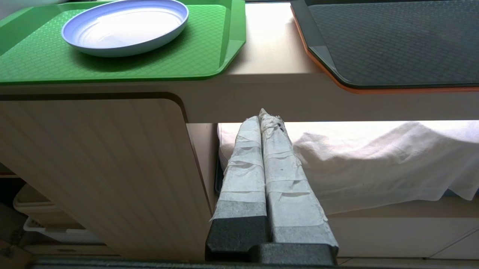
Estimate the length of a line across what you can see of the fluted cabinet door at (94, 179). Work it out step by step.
Real span ≈ 39.7 cm
Opposite edges: (24, 179), (201, 179)
Apparent span = 201 − 24 = 177 px
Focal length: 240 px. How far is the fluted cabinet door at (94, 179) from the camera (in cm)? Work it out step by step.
Distance = focal length × real span / apparent span = 240 × 39.7 / 177 = 53.8 cm
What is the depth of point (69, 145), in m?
0.436
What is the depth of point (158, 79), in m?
0.303
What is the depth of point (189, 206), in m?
0.612
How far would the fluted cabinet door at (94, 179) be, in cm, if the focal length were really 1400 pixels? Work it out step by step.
Distance = focal length × real span / apparent span = 1400 × 39.7 / 177 = 314.0 cm
